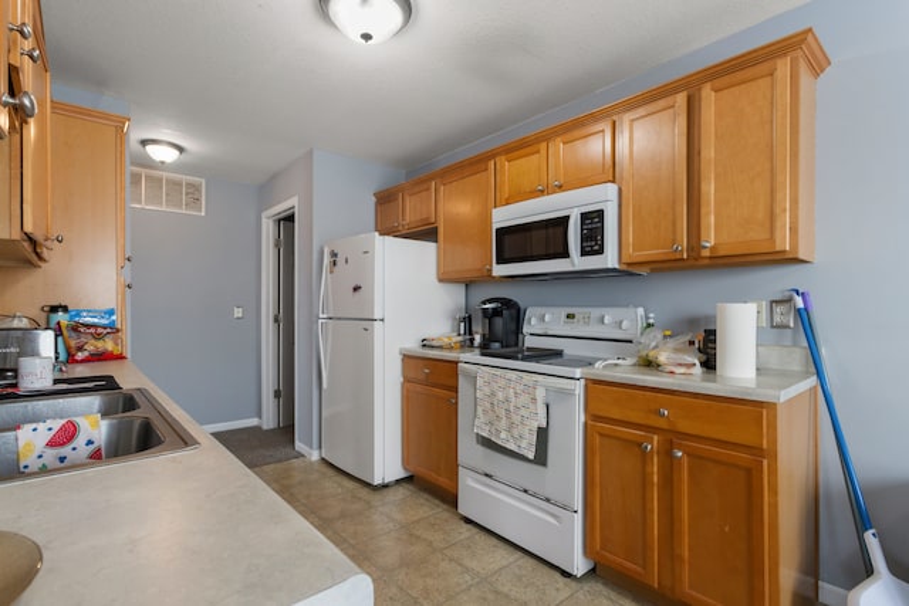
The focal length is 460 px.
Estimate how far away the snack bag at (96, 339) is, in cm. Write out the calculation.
Opposite edges: (63, 341), (123, 341)
Physical span ≈ 29.4 cm
Span in the image = 123 - 63 = 60 px
Depth = focal length * physical span / span in the image = 460 * 29.4 / 60 = 225.4 cm
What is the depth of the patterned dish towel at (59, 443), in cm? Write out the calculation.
Opposite edges: (17, 449), (102, 438)
Physical span ≈ 20.3 cm
Span in the image = sqrt((102 - 17)^2 + (449 - 438)^2) = 86 px
Depth = focal length * physical span / span in the image = 460 * 20.3 / 86 = 108.6 cm
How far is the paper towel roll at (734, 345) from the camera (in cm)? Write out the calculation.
Opposite edges: (736, 302), (736, 379)
Physical span ≈ 30.0 cm
Span in the image = 379 - 302 = 77 px
Depth = focal length * physical span / span in the image = 460 * 30.0 / 77 = 179.2 cm
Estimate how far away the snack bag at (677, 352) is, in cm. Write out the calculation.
Opposite edges: (645, 355), (701, 355)
Physical span ≈ 24.7 cm
Span in the image = 701 - 645 = 56 px
Depth = focal length * physical span / span in the image = 460 * 24.7 / 56 = 202.9 cm
